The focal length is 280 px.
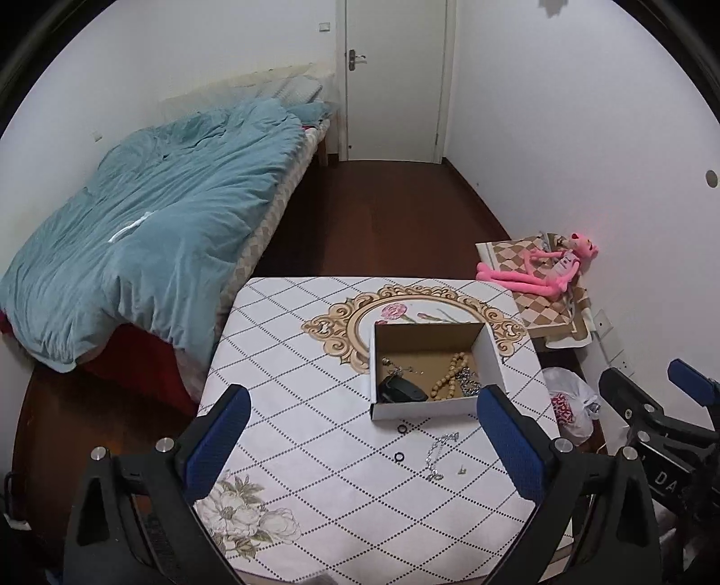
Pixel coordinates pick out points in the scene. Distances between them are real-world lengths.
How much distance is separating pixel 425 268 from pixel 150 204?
1156mm

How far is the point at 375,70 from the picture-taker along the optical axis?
62.50 inches

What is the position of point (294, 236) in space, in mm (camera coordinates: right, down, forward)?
(-364, -369, 1419)

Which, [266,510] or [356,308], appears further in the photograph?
[356,308]

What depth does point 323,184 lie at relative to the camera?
6.172ft

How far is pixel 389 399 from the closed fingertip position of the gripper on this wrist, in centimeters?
24.7

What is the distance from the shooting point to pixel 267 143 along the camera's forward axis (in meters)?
0.843

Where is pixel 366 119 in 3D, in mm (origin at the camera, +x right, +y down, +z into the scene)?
(33, -1552, 1918)

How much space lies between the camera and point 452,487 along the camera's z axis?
29.2 centimetres

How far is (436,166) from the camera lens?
2.181 m

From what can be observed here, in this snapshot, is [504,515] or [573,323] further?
[573,323]

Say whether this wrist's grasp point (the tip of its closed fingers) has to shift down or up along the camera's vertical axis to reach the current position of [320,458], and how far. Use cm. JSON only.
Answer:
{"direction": "down", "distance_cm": 16.7}

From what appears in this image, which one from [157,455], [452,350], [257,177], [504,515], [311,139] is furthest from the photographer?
[311,139]

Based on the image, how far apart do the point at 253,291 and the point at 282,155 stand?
0.587 metres

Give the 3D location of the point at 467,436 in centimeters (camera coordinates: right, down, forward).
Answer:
(14.9, 18.5, 34.0)

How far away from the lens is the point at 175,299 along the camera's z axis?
37.5cm

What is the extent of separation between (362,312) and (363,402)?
169 millimetres

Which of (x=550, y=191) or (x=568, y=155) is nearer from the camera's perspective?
(x=568, y=155)

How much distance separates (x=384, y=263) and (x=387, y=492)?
3.515 feet

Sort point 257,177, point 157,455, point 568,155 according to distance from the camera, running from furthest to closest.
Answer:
point 568,155 > point 257,177 > point 157,455

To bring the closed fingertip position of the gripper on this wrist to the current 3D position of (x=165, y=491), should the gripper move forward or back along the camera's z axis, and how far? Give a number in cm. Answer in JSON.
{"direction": "back", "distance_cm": 8.6}

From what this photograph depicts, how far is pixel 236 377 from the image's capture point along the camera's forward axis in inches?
15.67

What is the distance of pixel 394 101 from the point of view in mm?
1799

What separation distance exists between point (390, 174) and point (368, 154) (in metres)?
0.385

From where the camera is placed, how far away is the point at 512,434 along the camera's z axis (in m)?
0.078

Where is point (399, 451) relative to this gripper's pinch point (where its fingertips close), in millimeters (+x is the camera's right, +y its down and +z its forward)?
(51, 160, 200)

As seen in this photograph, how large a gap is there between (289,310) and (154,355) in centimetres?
30.8
